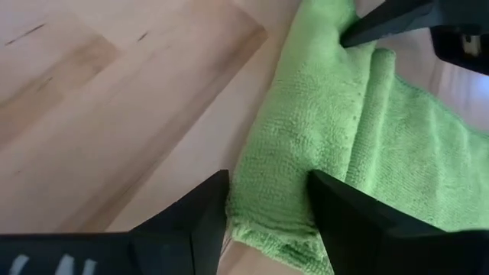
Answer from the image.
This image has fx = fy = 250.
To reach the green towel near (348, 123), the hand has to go right.
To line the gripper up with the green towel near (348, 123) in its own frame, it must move 0.7 in up.
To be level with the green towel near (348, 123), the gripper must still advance 1.0 in.
